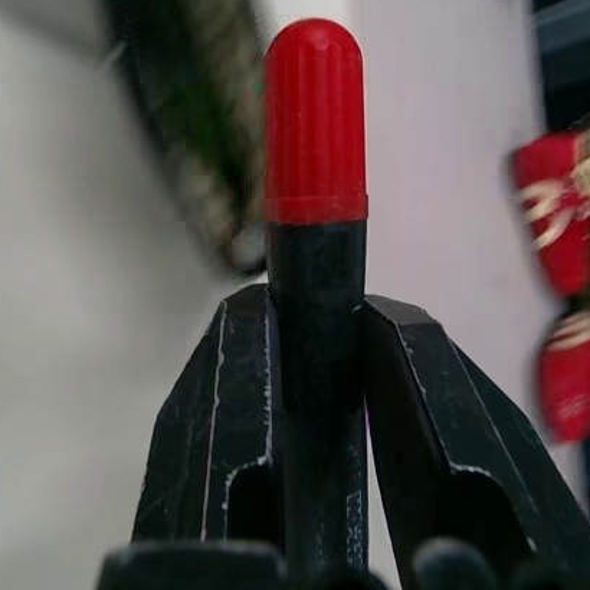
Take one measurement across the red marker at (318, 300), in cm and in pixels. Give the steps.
Physical size ≈ 1.5 cm
Edge pixels: (272, 300), (363, 300)
Apparent size = 363 − 272 = 91 px
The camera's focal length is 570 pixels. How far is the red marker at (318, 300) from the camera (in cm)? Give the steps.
Depth = focal length × physical size / apparent size = 570 × 1.5 / 91 = 9.4 cm
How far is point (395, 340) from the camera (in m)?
0.081
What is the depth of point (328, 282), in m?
0.090
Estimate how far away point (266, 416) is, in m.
0.064
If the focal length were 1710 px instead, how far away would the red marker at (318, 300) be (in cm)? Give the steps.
Depth = focal length × physical size / apparent size = 1710 × 1.5 / 91 = 28.2 cm
